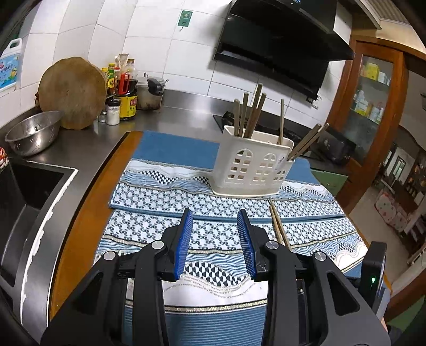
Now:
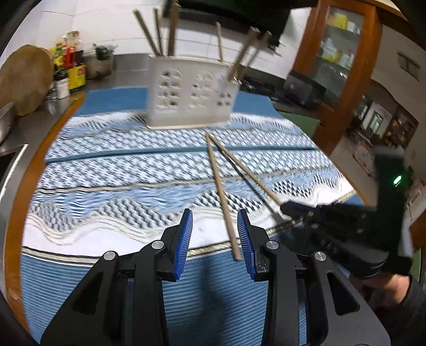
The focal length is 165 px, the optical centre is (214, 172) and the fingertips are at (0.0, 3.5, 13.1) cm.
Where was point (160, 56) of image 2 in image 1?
[238, 136]
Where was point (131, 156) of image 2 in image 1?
[204, 223]
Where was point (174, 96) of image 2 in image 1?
[242, 171]
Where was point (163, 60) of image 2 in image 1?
[239, 139]
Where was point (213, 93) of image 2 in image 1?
[273, 170]
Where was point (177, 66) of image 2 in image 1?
[250, 147]
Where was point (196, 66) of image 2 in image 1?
[265, 149]
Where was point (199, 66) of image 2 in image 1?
[267, 148]
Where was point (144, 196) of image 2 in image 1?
[220, 261]
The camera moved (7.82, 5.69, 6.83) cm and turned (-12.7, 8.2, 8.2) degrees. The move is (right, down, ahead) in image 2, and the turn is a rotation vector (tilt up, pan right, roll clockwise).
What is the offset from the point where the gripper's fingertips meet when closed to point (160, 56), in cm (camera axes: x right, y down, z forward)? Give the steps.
Same point in image 1: (238, 136)
Lens distortion: too large to triangulate
Depth ≈ 20.9 cm
Right of the camera ≈ -8.9 cm
Down from the camera ≈ -18.9 cm
Offset = (right, down, depth) − fingertips = (-8.9, -18.9, 20.9) − (0.0, 3.5, 13.1) = (-8.9, -22.4, 7.8) cm
Is that point where the fingertips would close? no
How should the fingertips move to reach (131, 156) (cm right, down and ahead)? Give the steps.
Same point in image 1: (204, 223)
Lens distortion: too large to triangulate
Depth ≈ 23.7 cm
Right of the camera ≈ -13.2 cm
Down from the camera ≈ -2.4 cm
Offset = (right, down, depth) − fingertips = (-13.2, -2.4, 23.7) − (0.0, 3.5, 13.1) = (-13.2, -5.9, 10.6) cm
Is that point where the fingertips would close? no
